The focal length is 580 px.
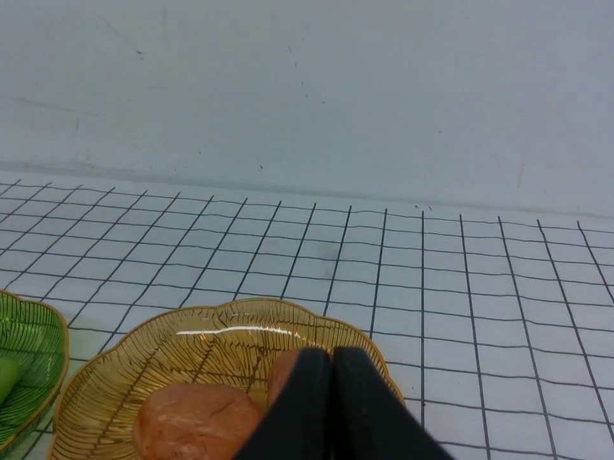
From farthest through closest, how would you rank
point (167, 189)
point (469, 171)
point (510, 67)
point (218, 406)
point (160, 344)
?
1. point (167, 189)
2. point (469, 171)
3. point (510, 67)
4. point (160, 344)
5. point (218, 406)

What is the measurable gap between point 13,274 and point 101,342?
0.555 feet

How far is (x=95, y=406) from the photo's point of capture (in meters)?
0.446

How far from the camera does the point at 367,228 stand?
2.364ft

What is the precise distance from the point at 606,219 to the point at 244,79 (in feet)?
1.599

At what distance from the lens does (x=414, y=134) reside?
72.1 centimetres

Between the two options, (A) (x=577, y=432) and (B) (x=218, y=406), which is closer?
(B) (x=218, y=406)

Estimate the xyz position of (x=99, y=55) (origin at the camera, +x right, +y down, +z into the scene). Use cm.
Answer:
(-26.1, -21.9, 73.9)

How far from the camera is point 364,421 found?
0.085 metres

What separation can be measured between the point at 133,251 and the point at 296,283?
0.198m

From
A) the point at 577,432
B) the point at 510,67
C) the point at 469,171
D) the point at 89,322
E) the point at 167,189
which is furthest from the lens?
the point at 167,189

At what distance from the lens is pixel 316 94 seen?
0.714 metres

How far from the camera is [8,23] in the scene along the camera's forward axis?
738 millimetres

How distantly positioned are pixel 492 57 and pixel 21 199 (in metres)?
0.623

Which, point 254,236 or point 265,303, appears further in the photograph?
point 254,236

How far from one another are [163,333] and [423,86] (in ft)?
1.350

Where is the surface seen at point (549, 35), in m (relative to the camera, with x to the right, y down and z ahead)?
(0.261, -0.210, 0.631)

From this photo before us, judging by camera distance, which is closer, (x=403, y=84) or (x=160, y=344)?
(x=160, y=344)

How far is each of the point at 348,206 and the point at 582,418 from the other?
39.7 centimetres

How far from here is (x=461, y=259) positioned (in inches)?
25.91

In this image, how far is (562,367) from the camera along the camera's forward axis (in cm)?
50.6

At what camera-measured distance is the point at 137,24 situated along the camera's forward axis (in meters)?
0.707

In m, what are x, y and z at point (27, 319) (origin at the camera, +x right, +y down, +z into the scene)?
(-0.252, 0.081, 0.529)
